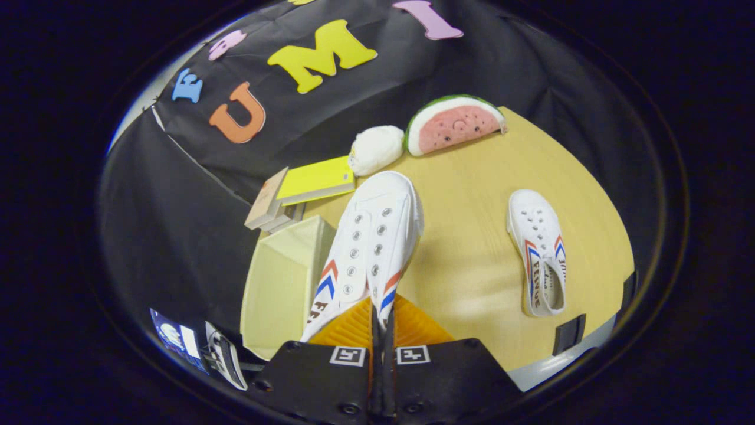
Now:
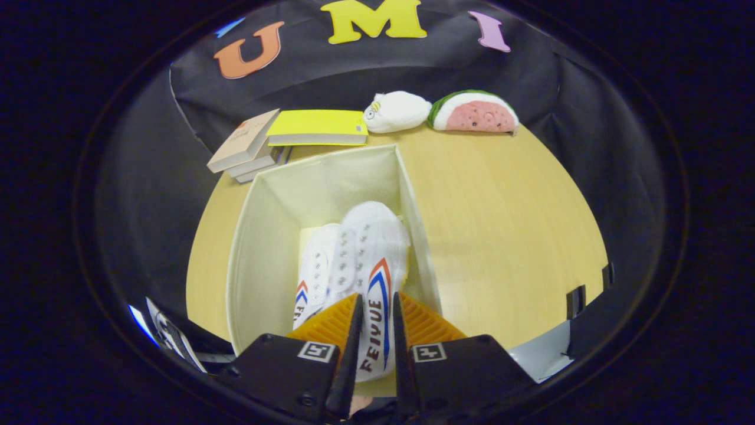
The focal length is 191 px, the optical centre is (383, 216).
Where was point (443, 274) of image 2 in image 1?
hidden
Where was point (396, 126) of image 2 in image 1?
[376, 164]
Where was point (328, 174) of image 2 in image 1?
[301, 237]
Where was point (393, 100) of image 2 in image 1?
[364, 142]
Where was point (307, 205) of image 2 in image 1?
[303, 255]
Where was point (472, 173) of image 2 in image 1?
[445, 199]
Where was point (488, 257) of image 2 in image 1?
[447, 291]
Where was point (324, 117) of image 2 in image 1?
[320, 170]
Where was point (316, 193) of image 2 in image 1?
[303, 248]
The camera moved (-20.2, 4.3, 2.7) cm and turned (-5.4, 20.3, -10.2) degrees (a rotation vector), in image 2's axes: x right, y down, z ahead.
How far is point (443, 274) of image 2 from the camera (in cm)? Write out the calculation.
Same point in image 1: hidden, so can't triangulate
Estimated depth ≈ 27.6 cm
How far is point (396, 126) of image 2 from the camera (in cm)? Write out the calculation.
Same point in image 1: (376, 164)
Lens distortion: too large to triangulate
Estimated depth ≈ 44.9 cm
